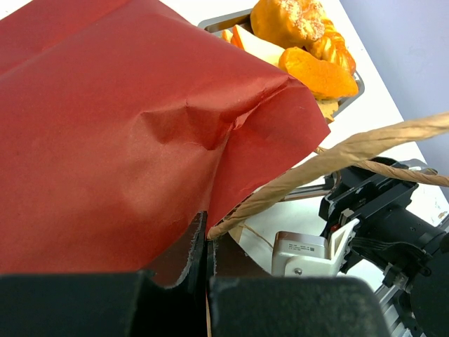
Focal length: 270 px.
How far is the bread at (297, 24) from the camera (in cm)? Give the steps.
Real size ≈ 12.4 cm
Opposite edges: (251, 24), (323, 24)
Apparent size = 323 − 251 = 72 px
Distance from the camera = focal length × real size / apparent size = 270 × 12.4 / 72 = 46.5 cm
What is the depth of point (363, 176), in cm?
25.6
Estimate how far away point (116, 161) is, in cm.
14.5
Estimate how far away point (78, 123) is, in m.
0.148
